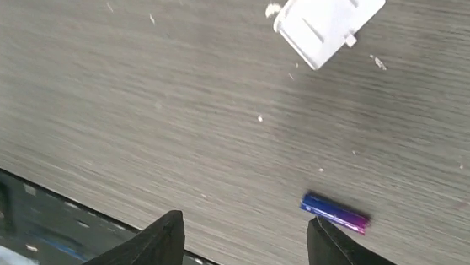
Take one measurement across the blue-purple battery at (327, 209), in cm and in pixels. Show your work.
Real size: about 4.3 cm
Edges: (302, 199), (367, 226)
Size in pixels = sqrt((367 - 302)^2 + (226 - 199)^2) = 70 px
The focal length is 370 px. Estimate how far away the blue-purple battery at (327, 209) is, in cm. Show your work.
Distance = focal length * real size / size in pixels = 370 * 4.3 / 70 = 22.7 cm
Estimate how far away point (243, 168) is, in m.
0.249
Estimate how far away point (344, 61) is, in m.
0.195
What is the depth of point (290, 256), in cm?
26.2
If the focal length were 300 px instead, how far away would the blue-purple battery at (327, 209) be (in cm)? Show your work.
Distance = focal length * real size / size in pixels = 300 * 4.3 / 70 = 18.4 cm
